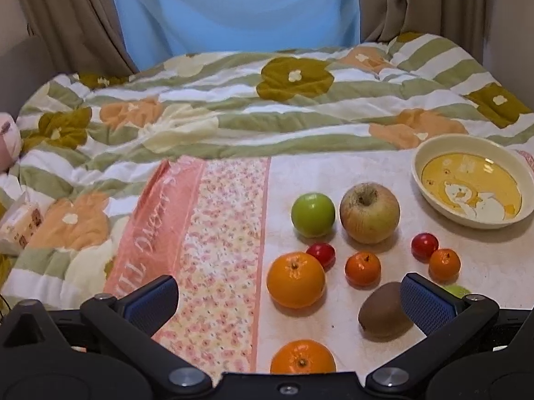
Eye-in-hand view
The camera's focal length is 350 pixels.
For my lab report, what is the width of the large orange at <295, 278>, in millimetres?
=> 61
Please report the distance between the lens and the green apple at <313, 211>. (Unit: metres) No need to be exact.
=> 0.41
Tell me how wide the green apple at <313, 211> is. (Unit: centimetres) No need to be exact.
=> 5
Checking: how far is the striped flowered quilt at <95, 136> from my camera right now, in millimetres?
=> 995
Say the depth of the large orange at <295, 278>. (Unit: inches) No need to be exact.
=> 14
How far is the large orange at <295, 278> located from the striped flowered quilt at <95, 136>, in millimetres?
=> 960
